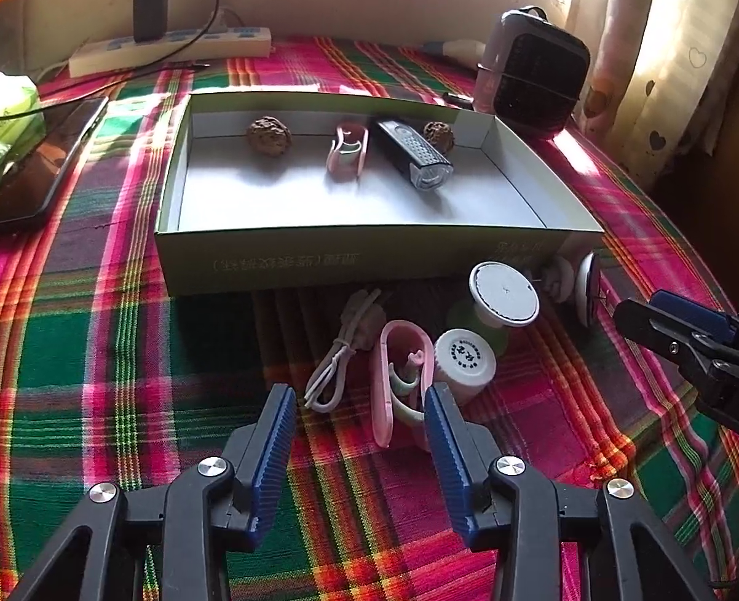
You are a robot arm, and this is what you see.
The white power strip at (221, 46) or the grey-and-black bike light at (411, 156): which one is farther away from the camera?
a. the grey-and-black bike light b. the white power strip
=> b.
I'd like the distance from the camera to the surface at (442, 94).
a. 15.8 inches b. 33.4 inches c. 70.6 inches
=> a.
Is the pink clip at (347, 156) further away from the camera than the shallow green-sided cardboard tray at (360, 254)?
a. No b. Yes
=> b.
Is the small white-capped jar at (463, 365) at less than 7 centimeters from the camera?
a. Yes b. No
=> b.
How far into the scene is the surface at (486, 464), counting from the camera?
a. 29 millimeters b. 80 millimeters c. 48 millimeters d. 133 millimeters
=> b.
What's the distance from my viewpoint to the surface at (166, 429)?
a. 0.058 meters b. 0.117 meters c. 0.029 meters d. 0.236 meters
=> b.
